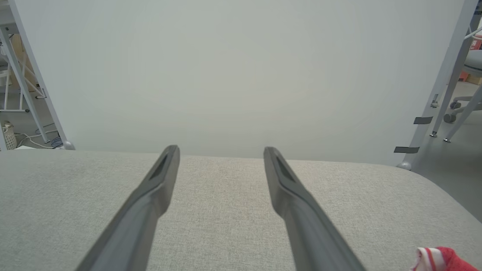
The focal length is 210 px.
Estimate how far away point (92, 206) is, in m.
0.329
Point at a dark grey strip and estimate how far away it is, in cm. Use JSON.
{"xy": [405, 149], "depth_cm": 59.2}
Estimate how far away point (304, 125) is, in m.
0.611
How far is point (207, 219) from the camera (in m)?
0.297
